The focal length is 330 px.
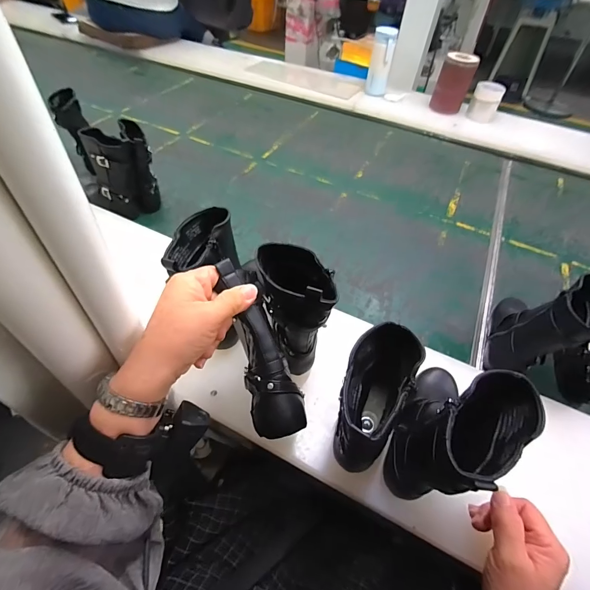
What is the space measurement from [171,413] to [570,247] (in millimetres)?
947

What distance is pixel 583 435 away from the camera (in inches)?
18.48

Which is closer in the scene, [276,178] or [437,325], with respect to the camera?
[437,325]

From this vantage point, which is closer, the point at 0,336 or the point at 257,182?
the point at 0,336

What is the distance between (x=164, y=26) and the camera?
1.442 meters

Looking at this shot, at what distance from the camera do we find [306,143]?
3.308ft

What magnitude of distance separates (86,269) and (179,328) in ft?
0.249

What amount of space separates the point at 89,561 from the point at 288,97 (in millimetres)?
1403

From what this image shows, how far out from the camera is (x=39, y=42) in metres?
1.182

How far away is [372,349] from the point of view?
1.003ft

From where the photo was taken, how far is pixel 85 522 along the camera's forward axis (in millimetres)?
239

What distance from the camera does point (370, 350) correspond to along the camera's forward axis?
305 millimetres

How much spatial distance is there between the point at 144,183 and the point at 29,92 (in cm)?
62.2

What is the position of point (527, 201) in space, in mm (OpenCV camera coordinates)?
(645, -259, 926)

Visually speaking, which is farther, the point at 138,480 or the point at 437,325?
the point at 437,325

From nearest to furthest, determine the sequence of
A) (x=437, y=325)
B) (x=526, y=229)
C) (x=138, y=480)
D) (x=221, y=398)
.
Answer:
1. (x=138, y=480)
2. (x=221, y=398)
3. (x=437, y=325)
4. (x=526, y=229)

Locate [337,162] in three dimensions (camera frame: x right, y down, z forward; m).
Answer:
(0.123, -0.387, 0.971)

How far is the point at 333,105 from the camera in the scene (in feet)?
3.931

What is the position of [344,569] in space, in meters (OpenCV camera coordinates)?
(0.069, 0.381, 0.461)

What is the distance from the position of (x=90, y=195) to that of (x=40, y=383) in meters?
0.560

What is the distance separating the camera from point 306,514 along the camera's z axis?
1.650ft

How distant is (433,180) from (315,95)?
0.582 m

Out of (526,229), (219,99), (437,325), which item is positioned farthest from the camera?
(219,99)
